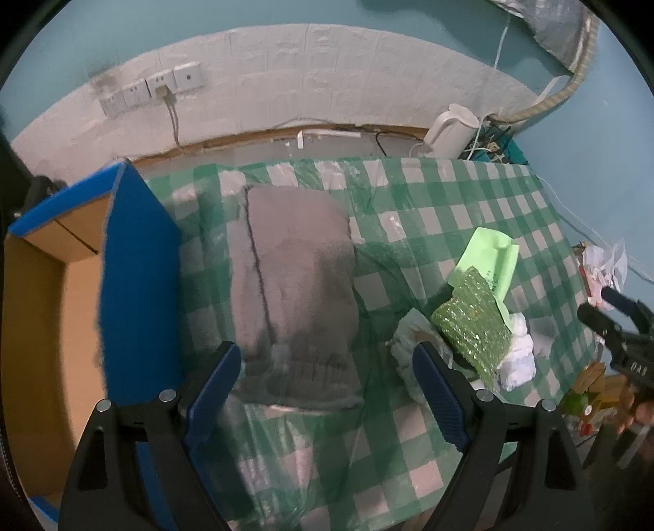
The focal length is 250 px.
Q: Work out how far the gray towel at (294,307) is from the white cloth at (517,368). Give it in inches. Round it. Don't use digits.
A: Nine inches
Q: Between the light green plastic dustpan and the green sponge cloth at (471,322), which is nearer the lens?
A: The green sponge cloth
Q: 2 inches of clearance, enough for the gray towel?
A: No
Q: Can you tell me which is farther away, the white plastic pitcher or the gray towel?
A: The white plastic pitcher
